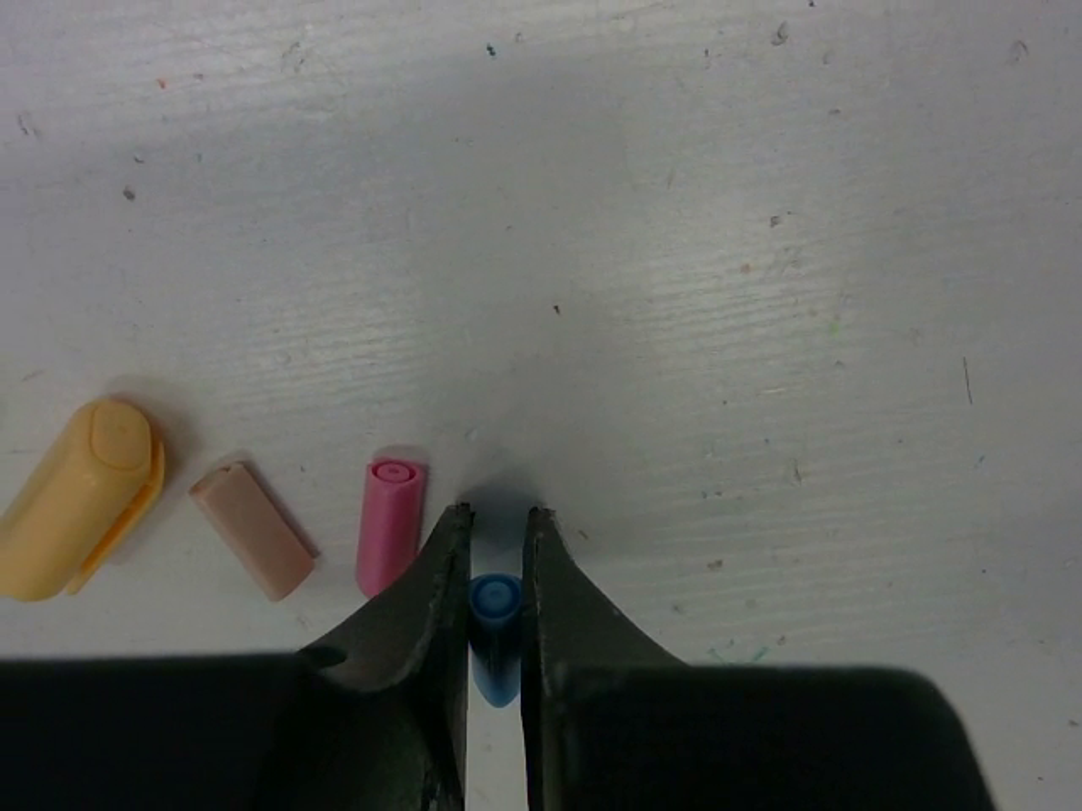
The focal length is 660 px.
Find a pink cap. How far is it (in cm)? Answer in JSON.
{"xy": [391, 521], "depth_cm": 14.3}
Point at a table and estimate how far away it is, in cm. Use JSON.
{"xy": [677, 254], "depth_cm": 12.7}
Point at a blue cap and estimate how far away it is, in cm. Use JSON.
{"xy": [494, 605], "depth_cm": 11.3}
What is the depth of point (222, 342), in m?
0.132
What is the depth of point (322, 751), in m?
0.044
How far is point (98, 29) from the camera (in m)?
0.109
